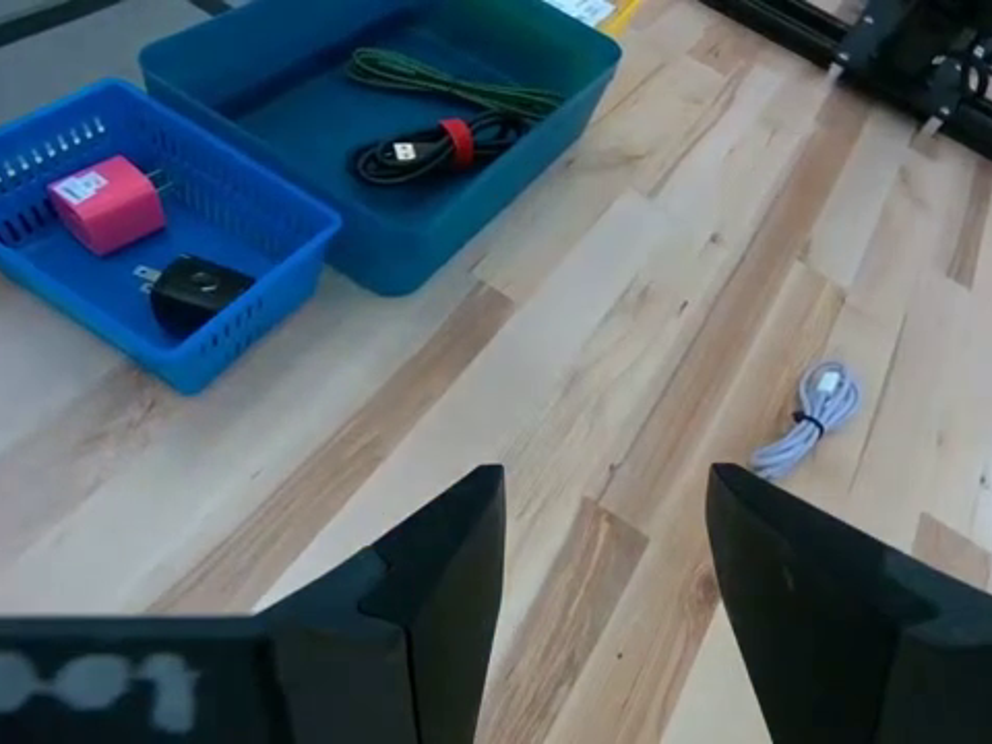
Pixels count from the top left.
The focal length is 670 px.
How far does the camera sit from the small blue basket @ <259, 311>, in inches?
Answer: Around 12.4 in.
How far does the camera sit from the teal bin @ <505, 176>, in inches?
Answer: Around 15.5 in.
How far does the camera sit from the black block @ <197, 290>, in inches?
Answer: Around 12.4 in.
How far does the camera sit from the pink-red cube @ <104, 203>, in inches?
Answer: Around 12.9 in.
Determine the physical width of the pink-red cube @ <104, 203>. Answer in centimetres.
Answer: Around 4.5 cm.
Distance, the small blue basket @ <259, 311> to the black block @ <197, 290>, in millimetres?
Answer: Around 31 mm.
